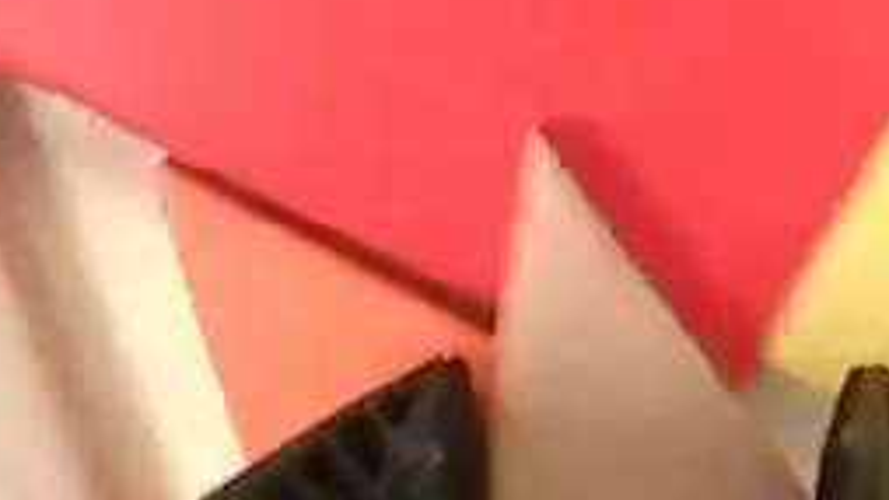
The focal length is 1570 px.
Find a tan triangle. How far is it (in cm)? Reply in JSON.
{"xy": [635, 473], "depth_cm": 12.4}
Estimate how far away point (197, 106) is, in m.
0.119
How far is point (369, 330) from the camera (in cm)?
12.7
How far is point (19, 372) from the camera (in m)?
0.122
